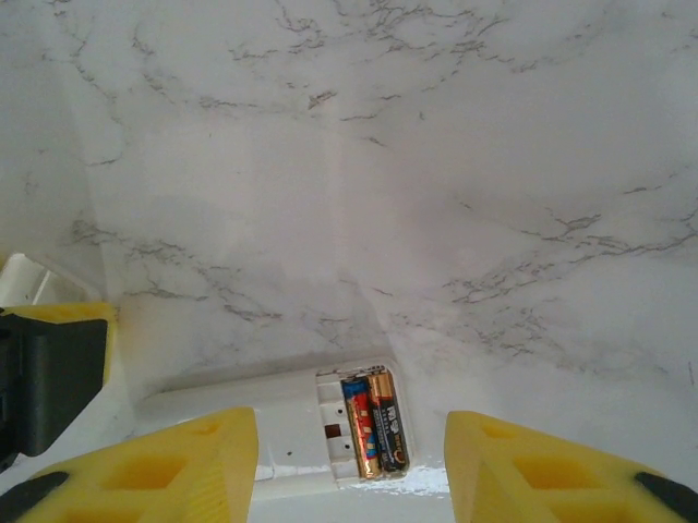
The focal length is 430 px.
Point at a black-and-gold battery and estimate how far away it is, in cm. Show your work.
Position in the image: (384, 403)
Endpoints: (379, 374), (396, 470)
Apparent span = sqrt((396 - 379)**2 + (470 - 374)**2) = 97 px
True span ~ 4.3 cm
Depth = focal length * true span / apparent span = 430 * 4.3 / 97 = 19.1 cm
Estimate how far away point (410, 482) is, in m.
0.196
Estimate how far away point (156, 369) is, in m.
0.219
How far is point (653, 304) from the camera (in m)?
0.180
